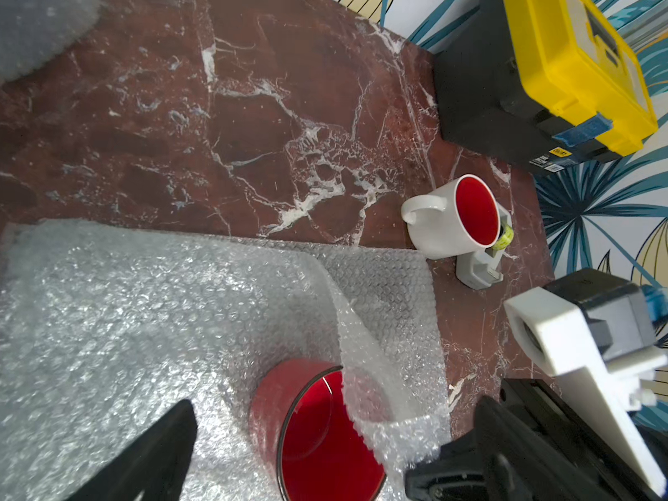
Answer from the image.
Q: In terms of distance to the camera, which is greater: the spot at pixel (227, 60) or the small grey tape dispenser seen at (478, 271)?
A: Seen from the camera, of the spot at pixel (227, 60) and the small grey tape dispenser seen at (478, 271) the further one is the small grey tape dispenser seen at (478, 271).
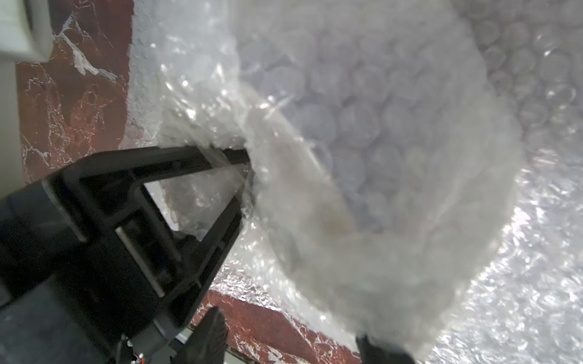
Q: In terms of distance to the camera, which is greater: the spot at pixel (216, 293) or the bundled wrap seen at (556, 305)?
A: Seen from the camera, of the spot at pixel (216, 293) and the bundled wrap seen at (556, 305) the further one is the spot at pixel (216, 293).
